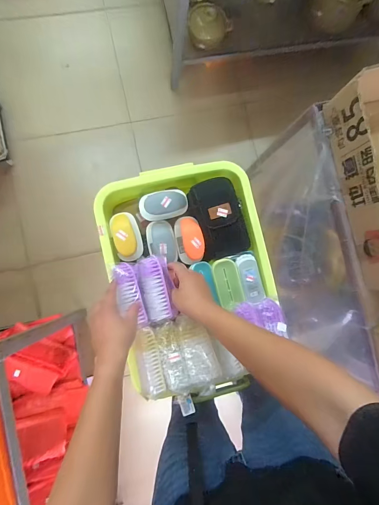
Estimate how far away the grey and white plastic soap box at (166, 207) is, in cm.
66.3
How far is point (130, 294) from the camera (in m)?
0.583
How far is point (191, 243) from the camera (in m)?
0.656
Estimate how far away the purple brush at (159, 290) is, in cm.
61.4
